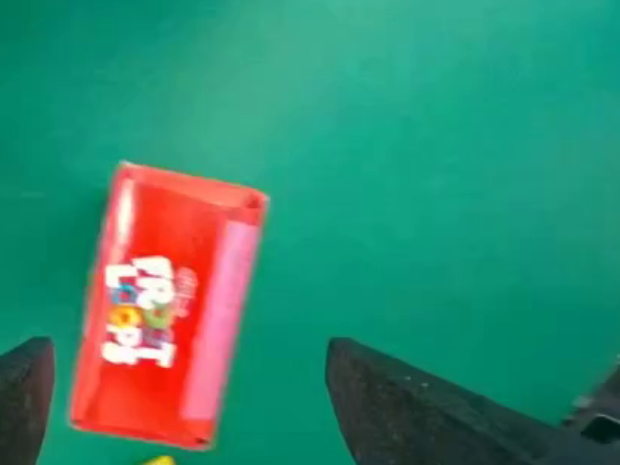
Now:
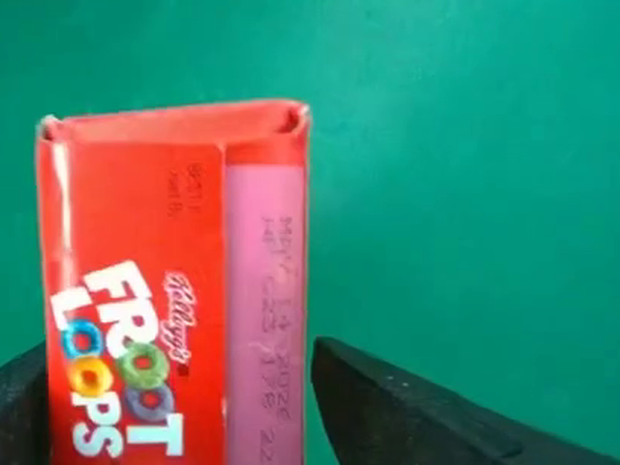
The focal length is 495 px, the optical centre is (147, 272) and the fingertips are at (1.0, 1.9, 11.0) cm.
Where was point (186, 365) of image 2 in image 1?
[184, 318]
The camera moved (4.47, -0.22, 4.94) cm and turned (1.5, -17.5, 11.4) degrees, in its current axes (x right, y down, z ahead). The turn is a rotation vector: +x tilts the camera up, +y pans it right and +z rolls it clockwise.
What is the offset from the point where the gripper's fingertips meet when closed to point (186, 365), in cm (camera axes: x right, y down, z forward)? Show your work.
Same point in image 1: (184, 318)
Lens distortion: small
Without the rotation = (184, 318) rotated by (-1.5, 17.5, -11.4) degrees = (355, 310)
Parallax in x = 355 - 186 = 169 px
Pixels from centre = 355 - 147 = 208 px
Depth = (focal length × move right - pixels from centre × move ahead) / parallax = (495 × 4.47 - 208 × 4.94) / 169 = (2212.65 - 1027.52) / 169 = 1185.13 / 169 = 7.0 cm
Right of the camera = (x - centre x) × depth / focal length = (186 - 147) × 7.0 / 495 = 0.6 cm
Down from the camera = (y - centre y) × depth / focal length = (365 - 272) × 7.0 / 495 = 1.3 cm
From the fingertips = (right, down, depth) - fingertips = (0.6, 1.3, 7.0) - (1.0, 1.9, 11.0) = (-0.4, -0.6, -4.0) cm
If I closed now, would that point be between the fingertips? no
